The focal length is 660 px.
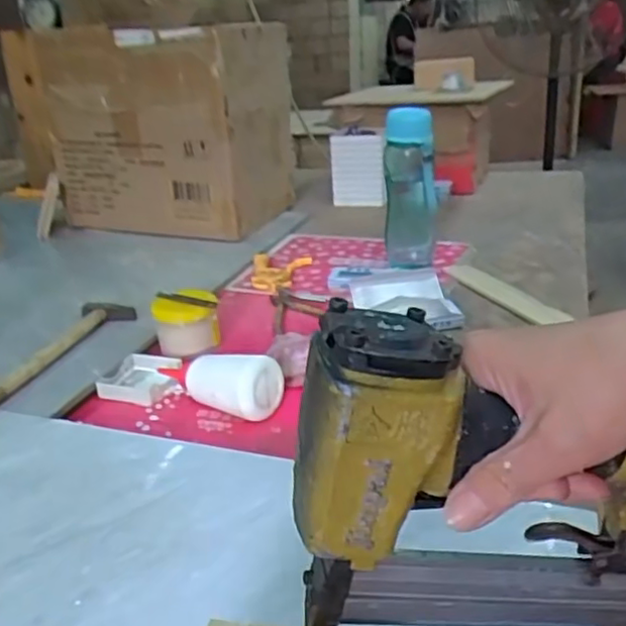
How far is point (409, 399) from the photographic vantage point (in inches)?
10.23

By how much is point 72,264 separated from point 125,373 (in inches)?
15.43

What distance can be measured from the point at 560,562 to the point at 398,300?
1.851ft

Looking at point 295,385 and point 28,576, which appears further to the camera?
point 295,385

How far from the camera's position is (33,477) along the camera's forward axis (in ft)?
1.89

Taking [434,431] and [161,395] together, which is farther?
[161,395]

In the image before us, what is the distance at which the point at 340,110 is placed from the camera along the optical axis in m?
1.40

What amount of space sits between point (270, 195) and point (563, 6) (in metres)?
1.47

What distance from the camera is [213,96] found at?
108.1 centimetres

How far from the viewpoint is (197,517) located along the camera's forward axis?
20.35 inches

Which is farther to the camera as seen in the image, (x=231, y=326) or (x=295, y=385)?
(x=231, y=326)

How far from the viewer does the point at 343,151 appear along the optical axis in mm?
1367

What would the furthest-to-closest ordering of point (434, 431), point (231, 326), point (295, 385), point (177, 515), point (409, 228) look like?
1. point (409, 228)
2. point (231, 326)
3. point (295, 385)
4. point (177, 515)
5. point (434, 431)

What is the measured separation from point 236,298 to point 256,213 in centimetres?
37.2

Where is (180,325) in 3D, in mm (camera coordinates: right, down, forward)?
(-157, 15, 787)

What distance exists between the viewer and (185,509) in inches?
20.66

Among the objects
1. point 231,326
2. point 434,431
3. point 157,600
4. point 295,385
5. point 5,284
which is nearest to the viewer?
point 434,431

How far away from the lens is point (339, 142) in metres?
1.36

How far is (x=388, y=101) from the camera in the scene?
56.36 inches

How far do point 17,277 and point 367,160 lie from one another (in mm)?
708

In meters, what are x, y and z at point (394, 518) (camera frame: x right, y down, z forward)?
(0.035, 0.087, 0.282)

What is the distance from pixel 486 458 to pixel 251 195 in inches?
41.51

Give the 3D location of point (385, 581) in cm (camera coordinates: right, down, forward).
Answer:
(3.5, 12.9, 32.0)
